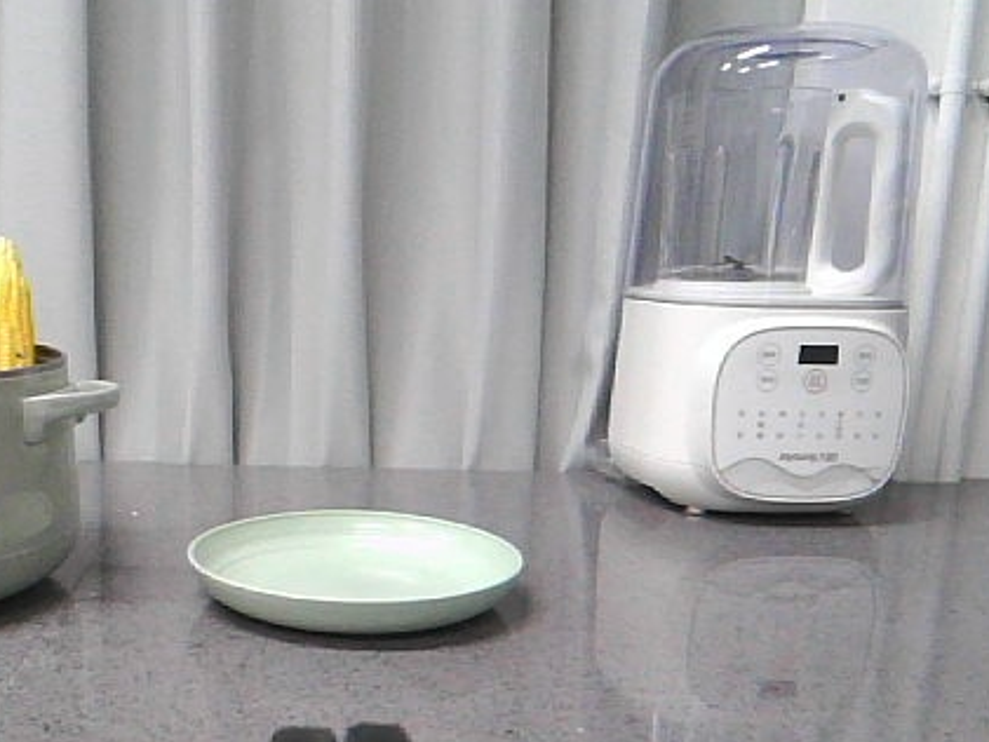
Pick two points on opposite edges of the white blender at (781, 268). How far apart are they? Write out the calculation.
Physical size ~ 22.7 cm
Opposite edges: (630, 260), (902, 275)
Apparent size = sqrt((902 - 630)**2 + (275 - 260)**2) = 272 px
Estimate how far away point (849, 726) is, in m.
0.540
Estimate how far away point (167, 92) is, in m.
1.022
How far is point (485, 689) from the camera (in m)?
0.566
